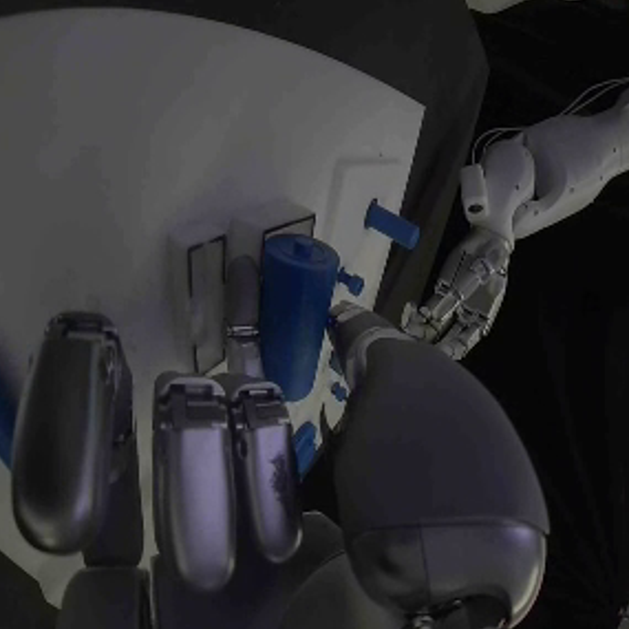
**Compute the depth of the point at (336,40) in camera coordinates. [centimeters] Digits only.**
13.7

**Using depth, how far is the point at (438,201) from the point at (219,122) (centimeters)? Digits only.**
48.6

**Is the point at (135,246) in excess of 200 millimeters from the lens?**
Nope

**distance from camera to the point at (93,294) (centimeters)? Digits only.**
8.7

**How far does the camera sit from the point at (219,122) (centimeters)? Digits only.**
10.5

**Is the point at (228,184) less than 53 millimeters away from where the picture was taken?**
Nope

